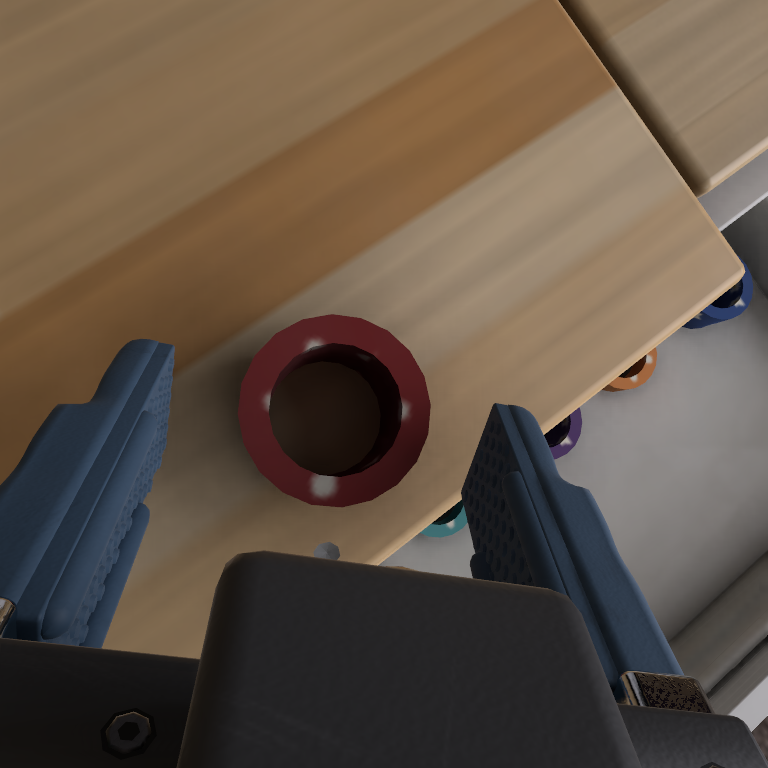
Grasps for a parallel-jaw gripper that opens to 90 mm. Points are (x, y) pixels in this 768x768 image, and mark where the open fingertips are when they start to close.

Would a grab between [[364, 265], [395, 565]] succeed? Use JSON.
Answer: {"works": true}

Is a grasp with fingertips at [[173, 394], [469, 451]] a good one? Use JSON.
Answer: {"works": true}

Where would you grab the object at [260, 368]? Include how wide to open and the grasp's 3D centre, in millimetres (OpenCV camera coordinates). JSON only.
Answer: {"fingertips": [[257, 310], [398, 521]], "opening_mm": 69, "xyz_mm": [-15, 9, 180]}

